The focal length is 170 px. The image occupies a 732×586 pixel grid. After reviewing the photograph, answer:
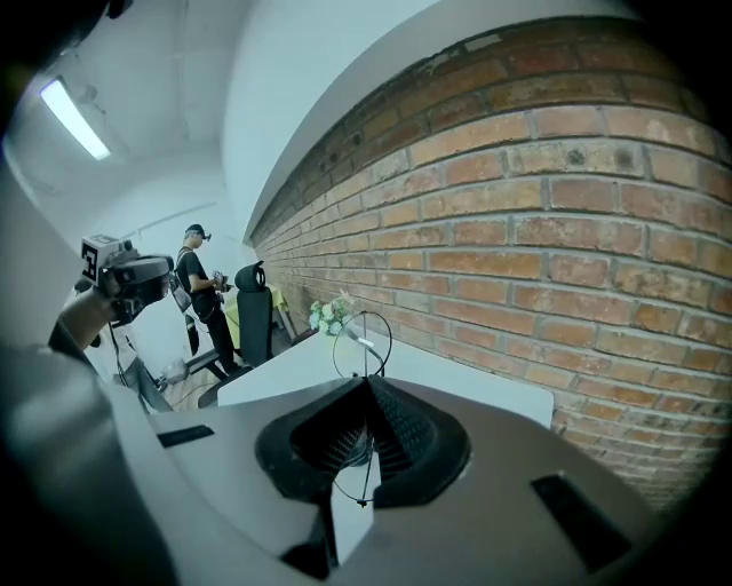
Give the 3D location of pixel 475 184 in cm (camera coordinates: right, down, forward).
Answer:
(19.6, -19.8, 25.8)

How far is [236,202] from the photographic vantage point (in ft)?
4.65

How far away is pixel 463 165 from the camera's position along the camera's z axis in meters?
0.26

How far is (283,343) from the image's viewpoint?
2.19 m

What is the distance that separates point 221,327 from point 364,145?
5.944ft

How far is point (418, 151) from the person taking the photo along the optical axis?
301 mm

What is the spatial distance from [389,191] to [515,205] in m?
0.28

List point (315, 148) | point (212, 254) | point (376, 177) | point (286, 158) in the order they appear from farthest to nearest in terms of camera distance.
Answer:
point (212, 254) > point (315, 148) > point (286, 158) > point (376, 177)

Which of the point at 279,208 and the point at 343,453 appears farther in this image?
the point at 279,208

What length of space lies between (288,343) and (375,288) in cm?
204.4

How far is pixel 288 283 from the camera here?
138.3 centimetres

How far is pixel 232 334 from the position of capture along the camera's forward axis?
1.45m

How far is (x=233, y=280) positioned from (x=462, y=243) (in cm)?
291.8

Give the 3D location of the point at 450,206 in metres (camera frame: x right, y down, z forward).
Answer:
(0.165, -0.174, 0.310)

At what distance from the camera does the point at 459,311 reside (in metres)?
0.39

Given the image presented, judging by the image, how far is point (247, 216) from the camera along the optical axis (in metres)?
1.14

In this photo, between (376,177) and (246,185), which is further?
(246,185)
